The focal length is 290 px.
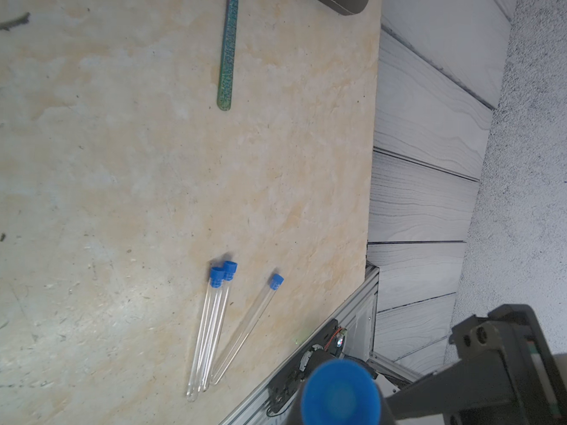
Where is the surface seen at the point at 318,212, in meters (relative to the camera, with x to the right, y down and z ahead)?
(0.065, 0.001, 0.494)

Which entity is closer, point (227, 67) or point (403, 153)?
point (227, 67)

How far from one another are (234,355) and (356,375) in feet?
1.274

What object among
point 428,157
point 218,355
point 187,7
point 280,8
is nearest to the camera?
point 187,7

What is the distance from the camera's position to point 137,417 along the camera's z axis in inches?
12.72

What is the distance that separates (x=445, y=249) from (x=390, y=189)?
0.183 meters

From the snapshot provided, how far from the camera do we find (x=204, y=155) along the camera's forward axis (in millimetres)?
318

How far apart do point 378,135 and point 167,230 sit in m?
0.512

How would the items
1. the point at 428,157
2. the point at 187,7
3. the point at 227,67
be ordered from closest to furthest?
1. the point at 187,7
2. the point at 227,67
3. the point at 428,157

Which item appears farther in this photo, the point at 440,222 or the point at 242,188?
the point at 440,222

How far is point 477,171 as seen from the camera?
1.738 ft

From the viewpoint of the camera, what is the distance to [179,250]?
319mm

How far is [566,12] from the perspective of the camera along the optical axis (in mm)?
392

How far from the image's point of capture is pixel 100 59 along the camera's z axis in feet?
0.796

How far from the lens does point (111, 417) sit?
302mm

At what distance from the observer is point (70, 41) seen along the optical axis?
0.229 meters

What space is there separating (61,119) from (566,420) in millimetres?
327

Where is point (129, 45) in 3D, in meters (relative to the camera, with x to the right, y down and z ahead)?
(-0.117, -0.121, 0.254)

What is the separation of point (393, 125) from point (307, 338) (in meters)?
0.465

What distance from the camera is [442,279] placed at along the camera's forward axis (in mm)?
640

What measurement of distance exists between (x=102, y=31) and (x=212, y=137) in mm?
110

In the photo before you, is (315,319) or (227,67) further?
(315,319)

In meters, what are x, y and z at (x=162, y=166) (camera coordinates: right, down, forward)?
(-0.109, -0.039, 0.290)
